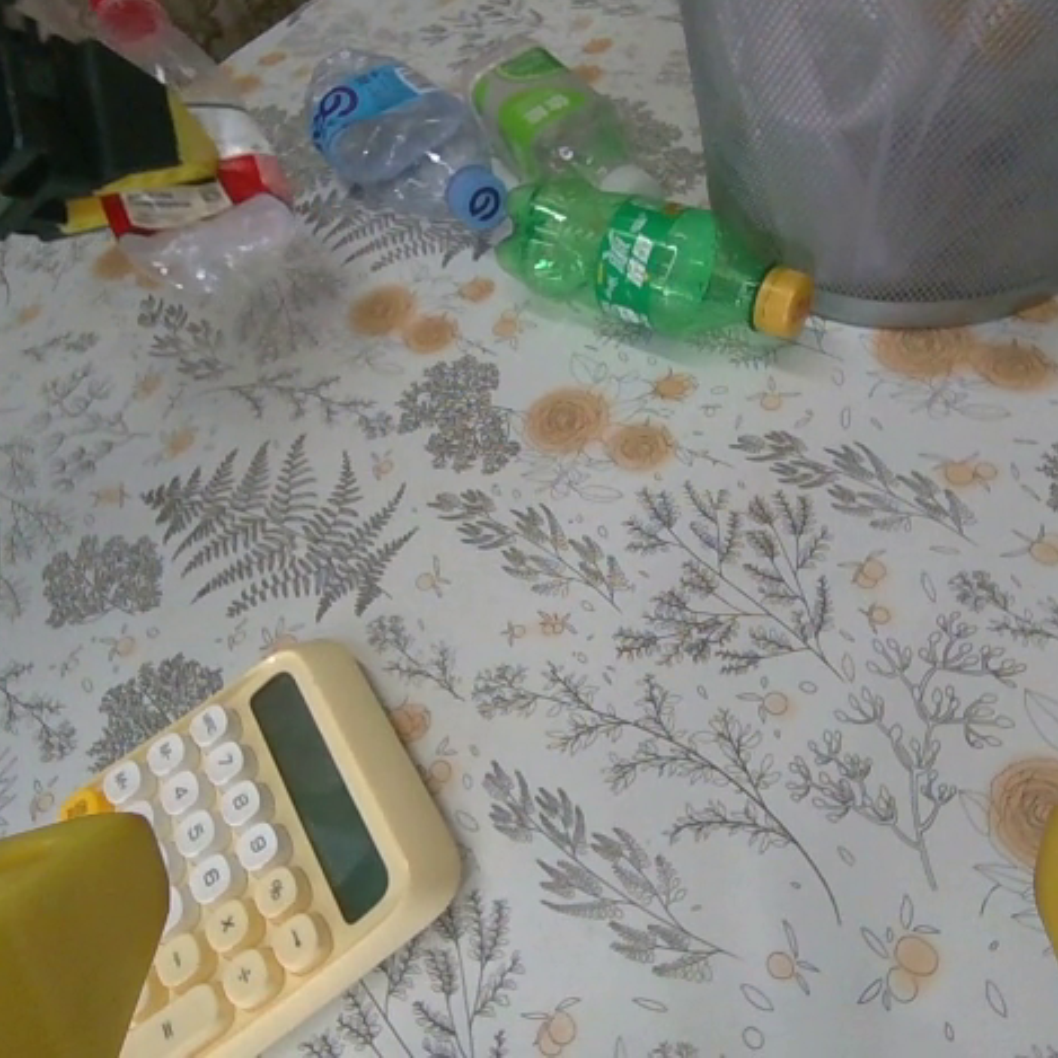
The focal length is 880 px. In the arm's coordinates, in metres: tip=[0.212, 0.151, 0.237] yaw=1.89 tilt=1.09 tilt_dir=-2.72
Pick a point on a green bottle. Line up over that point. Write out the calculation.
Green bottle: pixel (616, 256)
Where the gripper would land: (728, 1055)
Gap right in the image ≈ -0.016 m
Gap up in the image ≈ 0.315 m
Image right, in the arm's axes = (cos(yaw), sin(yaw)) = (cos(1.89), sin(1.89)) = (-0.314, 0.949)
Image up, in the arm's axes = (-sin(yaw), cos(yaw)) = (-0.949, -0.314)
Move = gap right × image right + gap up × image up = -0.016 × (-0.314, 0.949) + 0.315 × (-0.949, -0.314) = (-0.294, -0.114) m
New position = tip + move = (0.212, 0.151) + (-0.294, -0.114) = (-0.082, 0.037) m
Distance to move = √((-0.294)² + (-0.114)²) = 0.315 m
Lined up already (within 0.02 m)? 0.315 ≥ 0.02, so no
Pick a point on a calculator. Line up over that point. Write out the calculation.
Calculator: pixel (310, 856)
Where the gripper would land: (728, 1055)
Gap right in the image ≈ -0.139 m
Gap up in the image ≈ 0.062 m
Image right, in the arm's axes = (cos(yaw), sin(yaw)) = (cos(1.89), sin(1.89)) = (-0.314, 0.949)
Image up, in the arm's axes = (-sin(yaw), cos(yaw)) = (-0.949, -0.314)
Move = gap right × image right + gap up × image up = -0.139 × (-0.314, 0.949) + 0.062 × (-0.949, -0.314) = (-0.015, -0.151) m
New position = tip + move = (0.212, 0.151) + (-0.015, -0.151) = (0.197, 0.000) m
Distance to move = √((-0.015)² + (-0.151)²) = 0.152 m
Lined up already (within 0.02 m)? 0.152 ≥ 0.02, so no
